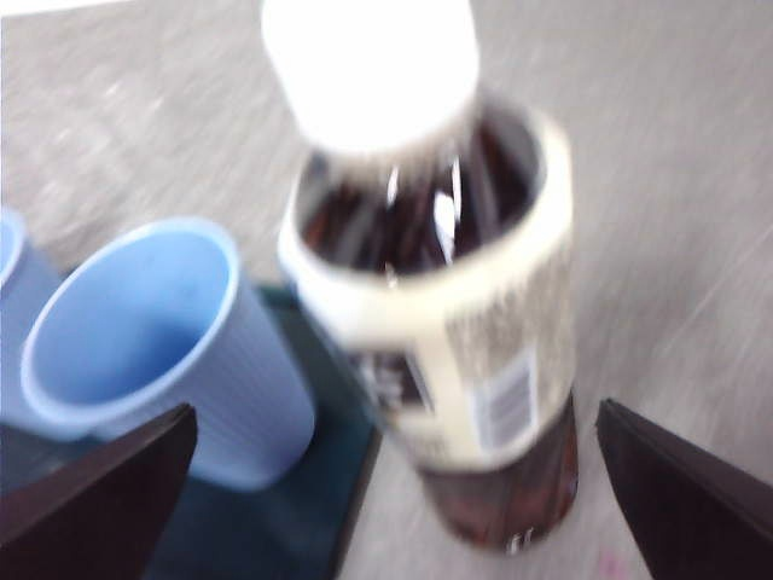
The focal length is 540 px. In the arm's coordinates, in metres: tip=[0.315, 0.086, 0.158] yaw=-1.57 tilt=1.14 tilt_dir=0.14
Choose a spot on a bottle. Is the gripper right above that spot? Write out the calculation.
Bottle: at (447, 302)
Going straight down, the gripper lands at: (400, 419)
Error right in the picture ≈ 0.020 m
Error up in the picture ≈ -0.002 m
Picture right, in the arm's axes = (cos(yaw), sin(yaw)) = (cos(-1.57), sin(-1.57)) = (0.001, -1.000)
Picture up, in the arm's axes = (-sin(yaw), cos(yaw)) = (1.000, 0.001)
Move = error right × picture right + error up × picture up = 0.020 × (0.001, -1.000) + (-0.002) × (1.000, 0.001) = (-0.002, -0.020) m
Goal = tip + move = (0.315, 0.086) + (-0.002, -0.020) = (0.313, 0.066) m
Distance to move = √((-0.002)² + (-0.020)²) = 0.02010 m
Lined up (within 0.02 m)? 0.02010 ≥ 0.02, so no
